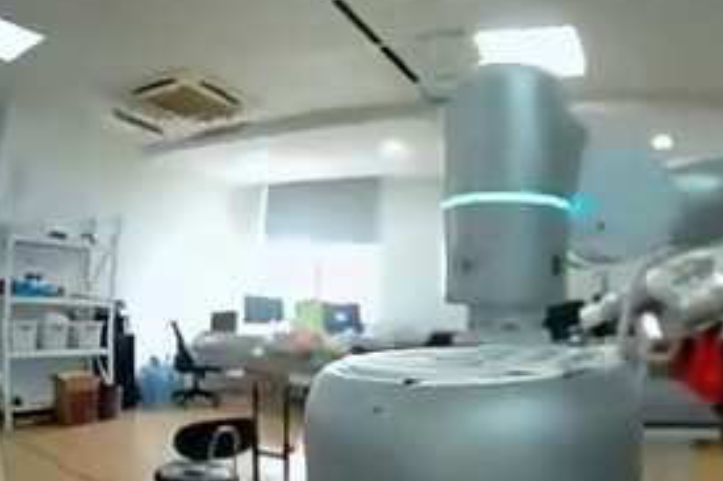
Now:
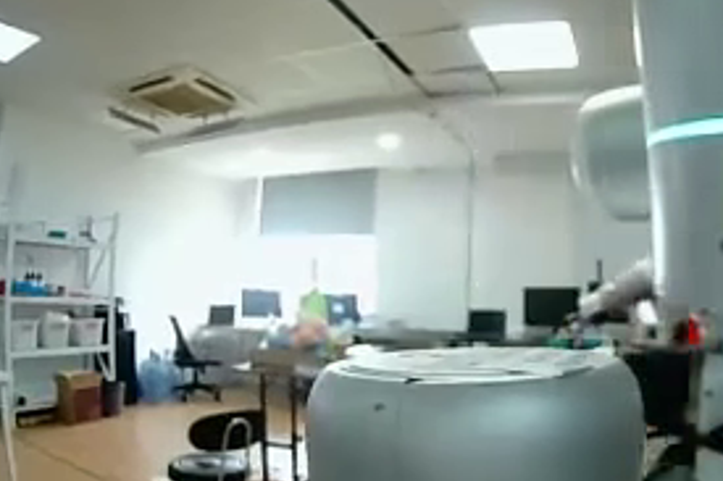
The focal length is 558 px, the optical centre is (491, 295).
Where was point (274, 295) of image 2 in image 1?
[277, 302]
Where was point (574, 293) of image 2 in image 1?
[576, 305]
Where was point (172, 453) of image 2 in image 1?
[162, 459]
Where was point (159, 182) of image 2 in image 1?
[164, 186]
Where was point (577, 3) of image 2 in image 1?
[582, 8]
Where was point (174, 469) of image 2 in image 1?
[161, 476]
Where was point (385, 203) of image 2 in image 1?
[389, 211]
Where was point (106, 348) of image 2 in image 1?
[105, 351]
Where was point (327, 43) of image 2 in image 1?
[331, 47]
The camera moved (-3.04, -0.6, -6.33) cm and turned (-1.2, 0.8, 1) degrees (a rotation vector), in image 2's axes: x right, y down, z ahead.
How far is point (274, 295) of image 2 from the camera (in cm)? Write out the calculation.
Match in image 1: (277, 302)
Lens distortion: too large to triangulate
Estimated depth ≈ 524.1 cm
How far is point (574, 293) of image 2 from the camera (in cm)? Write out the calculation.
Match in image 1: (576, 305)
Lens distortion: small
With the camera's turn undone = (576, 305) rotated by (1.2, -0.8, -1) degrees = (568, 292)
Disparity in x = 568 − 574 = -6 px, too small to triangulate
Estimated depth ≈ 465.9 cm
